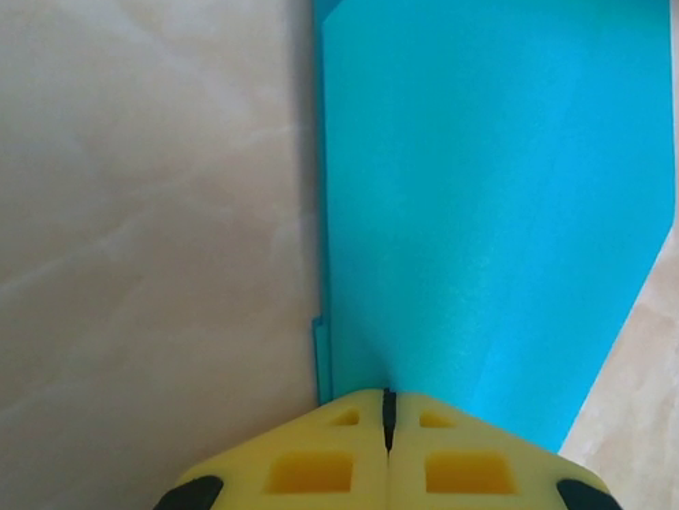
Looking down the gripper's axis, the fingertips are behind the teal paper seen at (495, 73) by 3.1 centimeters.
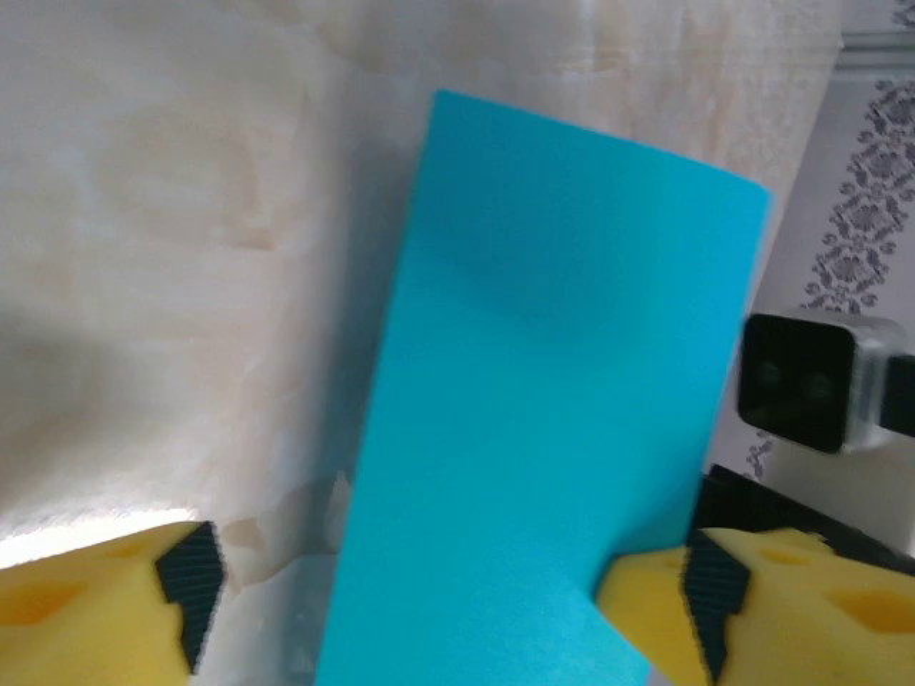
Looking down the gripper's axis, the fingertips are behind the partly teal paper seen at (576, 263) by 5.0 centimeters.
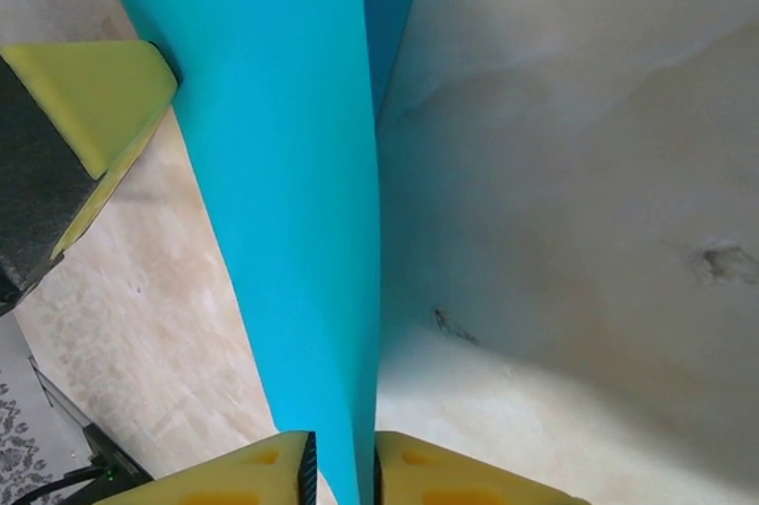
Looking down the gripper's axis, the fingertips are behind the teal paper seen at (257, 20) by 5.3 centimeters.
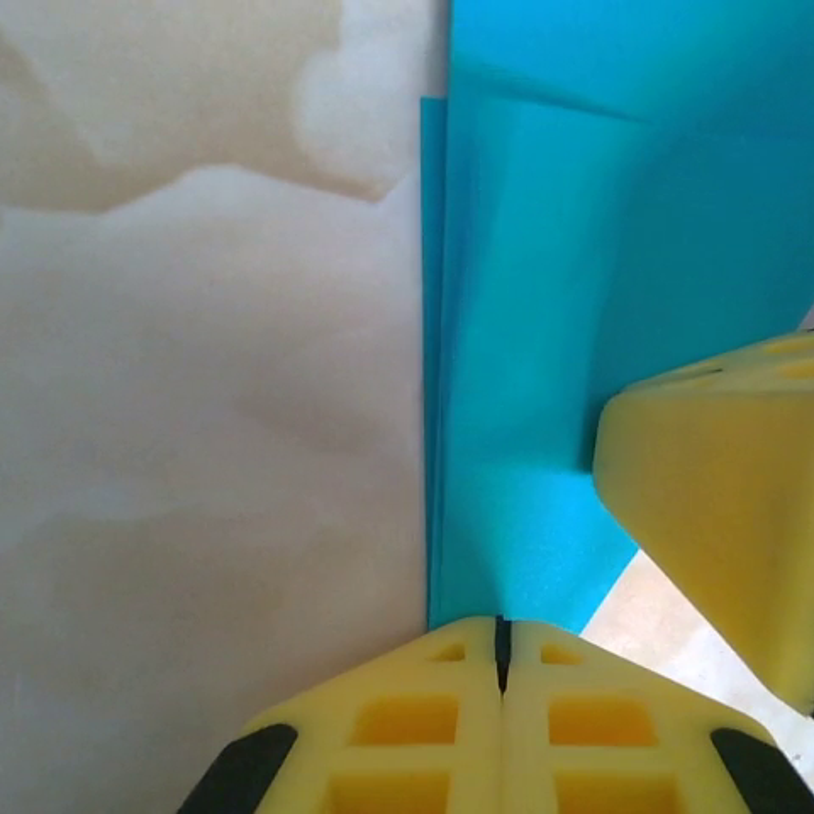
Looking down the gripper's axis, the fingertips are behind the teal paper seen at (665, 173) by 2.9 centimeters.
